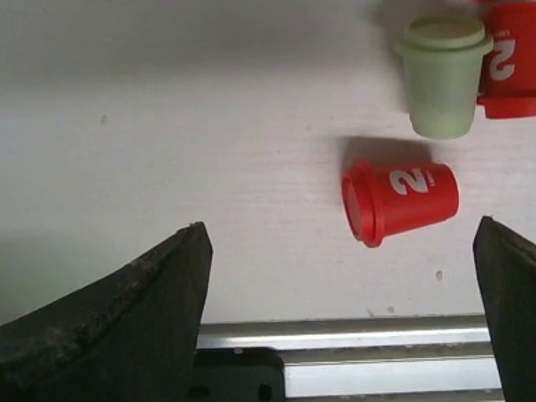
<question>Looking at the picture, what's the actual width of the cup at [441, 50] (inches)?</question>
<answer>1 inch</answer>
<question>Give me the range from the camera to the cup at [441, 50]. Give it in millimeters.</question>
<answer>196 millimeters</answer>
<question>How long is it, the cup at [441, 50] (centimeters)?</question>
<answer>5 centimeters</answer>
